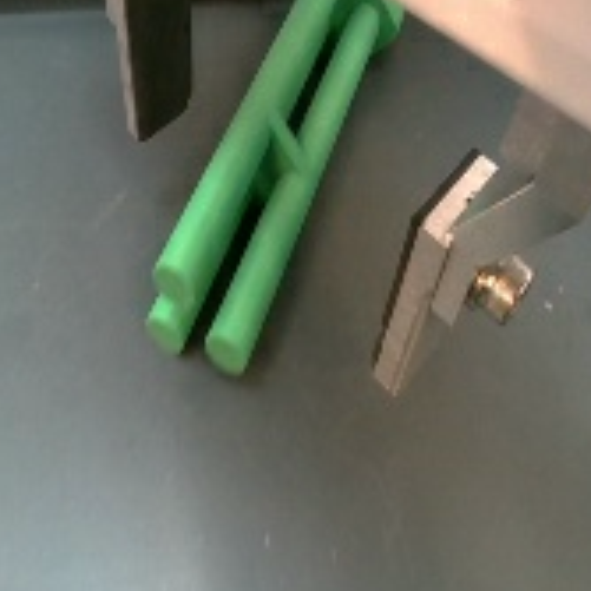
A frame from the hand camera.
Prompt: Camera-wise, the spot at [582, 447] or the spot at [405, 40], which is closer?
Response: spot at [582, 447]

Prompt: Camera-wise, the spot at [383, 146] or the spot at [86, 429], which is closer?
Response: spot at [86, 429]

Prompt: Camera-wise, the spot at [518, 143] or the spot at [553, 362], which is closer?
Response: spot at [518, 143]

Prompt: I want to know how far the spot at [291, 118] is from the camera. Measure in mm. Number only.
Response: 209

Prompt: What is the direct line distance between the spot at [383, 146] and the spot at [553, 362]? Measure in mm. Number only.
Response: 80

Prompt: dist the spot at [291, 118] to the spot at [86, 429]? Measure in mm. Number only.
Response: 115

